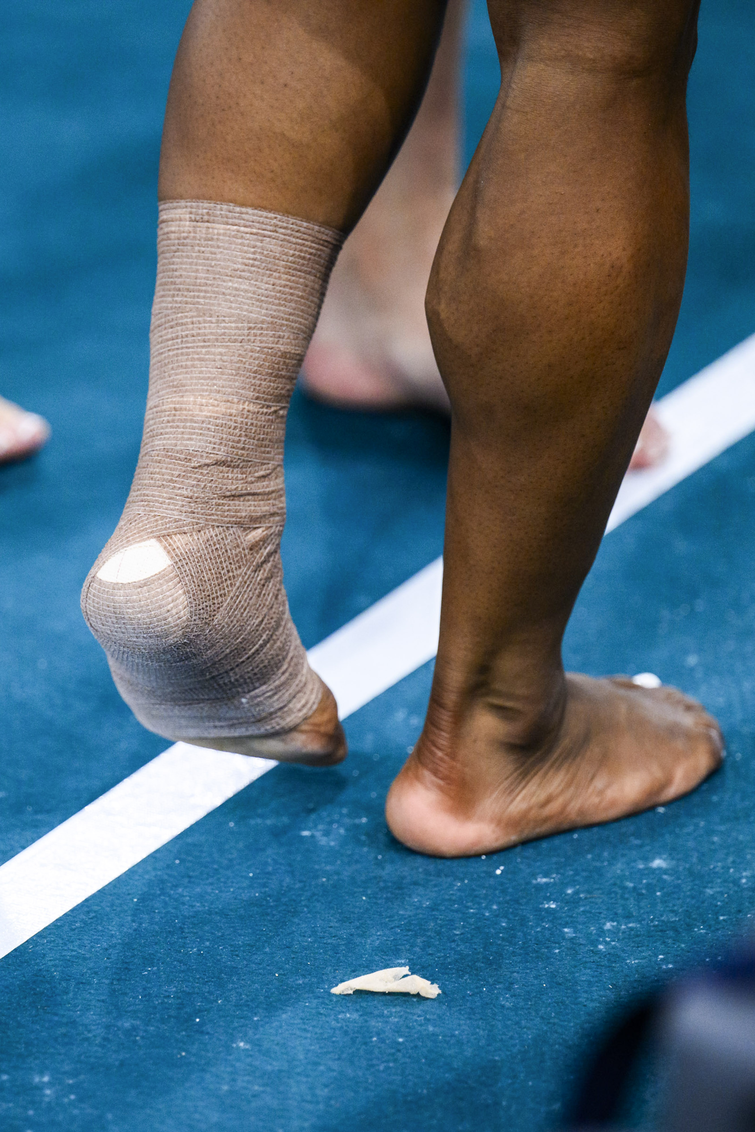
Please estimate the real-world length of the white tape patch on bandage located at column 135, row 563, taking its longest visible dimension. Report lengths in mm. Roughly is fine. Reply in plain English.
Around 42mm long.
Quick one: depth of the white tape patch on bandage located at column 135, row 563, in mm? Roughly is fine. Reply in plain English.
I'd estimate 1113mm.
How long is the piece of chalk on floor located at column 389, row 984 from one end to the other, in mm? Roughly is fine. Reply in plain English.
64mm or so.
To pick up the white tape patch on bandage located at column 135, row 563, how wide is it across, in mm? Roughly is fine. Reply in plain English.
It measures about 21mm.
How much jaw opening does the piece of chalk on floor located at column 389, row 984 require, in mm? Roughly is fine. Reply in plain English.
That'd be about 16mm.
